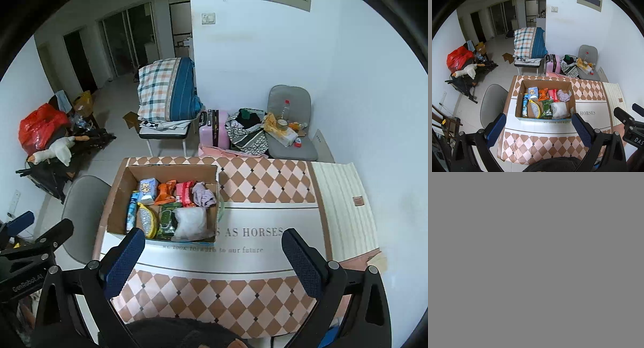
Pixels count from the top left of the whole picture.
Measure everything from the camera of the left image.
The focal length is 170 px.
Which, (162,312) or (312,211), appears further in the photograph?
(312,211)

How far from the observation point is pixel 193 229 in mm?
442

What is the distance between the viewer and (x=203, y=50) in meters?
0.84

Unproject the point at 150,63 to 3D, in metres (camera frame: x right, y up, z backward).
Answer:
(-1.480, 2.845, -3.004)

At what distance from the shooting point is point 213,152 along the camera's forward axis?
3.809ft

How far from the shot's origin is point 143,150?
5.419 ft

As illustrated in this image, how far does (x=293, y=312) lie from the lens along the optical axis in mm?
341

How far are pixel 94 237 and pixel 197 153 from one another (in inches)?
47.45

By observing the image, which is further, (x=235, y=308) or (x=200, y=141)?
(x=200, y=141)

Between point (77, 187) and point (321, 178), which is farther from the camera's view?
point (321, 178)

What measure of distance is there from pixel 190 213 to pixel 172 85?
1008 millimetres

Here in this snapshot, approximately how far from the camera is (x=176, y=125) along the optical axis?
1.17 meters

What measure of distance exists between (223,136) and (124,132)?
4.742ft

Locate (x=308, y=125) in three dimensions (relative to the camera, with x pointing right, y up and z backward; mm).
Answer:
(794, 467, -1135)

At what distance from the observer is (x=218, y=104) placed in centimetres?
121.9

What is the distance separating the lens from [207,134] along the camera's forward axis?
1129 millimetres

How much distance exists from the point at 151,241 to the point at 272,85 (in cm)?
122.0
